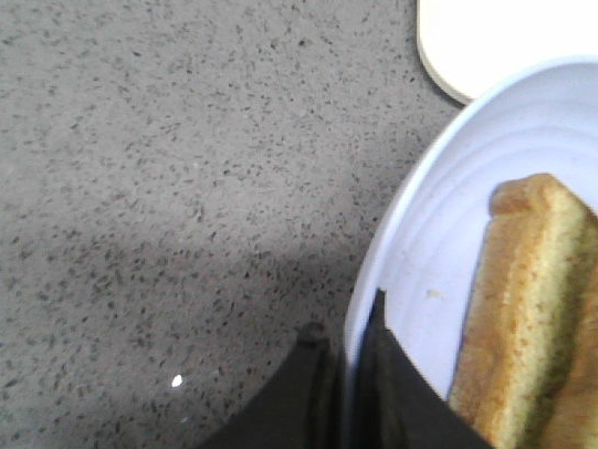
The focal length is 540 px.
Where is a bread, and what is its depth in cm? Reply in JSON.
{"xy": [542, 238], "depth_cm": 18.0}
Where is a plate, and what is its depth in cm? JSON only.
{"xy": [578, 118], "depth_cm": 19.4}
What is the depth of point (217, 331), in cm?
19.8
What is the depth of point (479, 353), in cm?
18.1
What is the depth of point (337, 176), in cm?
22.7
